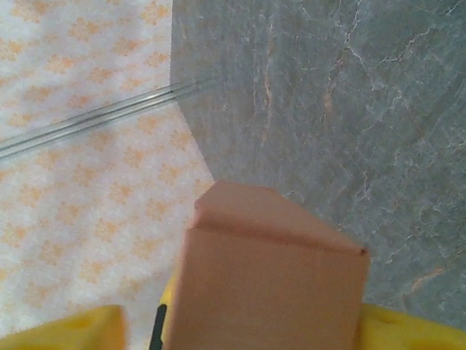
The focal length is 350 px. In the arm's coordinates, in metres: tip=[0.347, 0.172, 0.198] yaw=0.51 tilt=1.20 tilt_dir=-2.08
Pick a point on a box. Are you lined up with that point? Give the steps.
Box: at (263, 314)
Going straight down, the gripper lands: right of the image
Offset right in the image ≈ 0.007 m, ignoring height (the point only appears left of the landing spot because of the viewpoint)
Offset up in the image ≈ 0.018 m
Image right, in the arm's axes = (cos(yaw), sin(yaw)) = (cos(0.51), sin(0.51)) = (0.873, 0.488)
Image up, in the arm's axes = (-sin(yaw), cos(yaw)) = (-0.488, 0.873)
Move = offset right × image right + offset up × image up = 0.007 × (0.873, 0.488) + 0.018 × (-0.488, 0.873) = (-0.003, 0.019) m
Target = tip + move = (0.347, 0.172) + (-0.003, 0.019) = (0.344, 0.191) m
Length of the move = √((-0.003)² + 0.019²) = 0.019 m
Lined up (within 0.02 m)? 0.019 < 0.02, so yes
